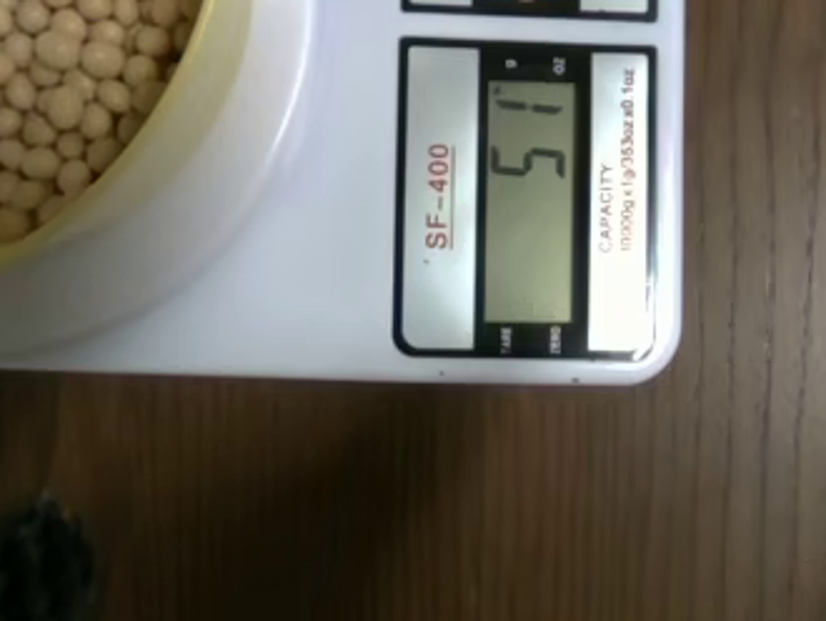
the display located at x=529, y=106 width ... 1.9 cm.
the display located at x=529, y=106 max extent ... 5.1 cm.
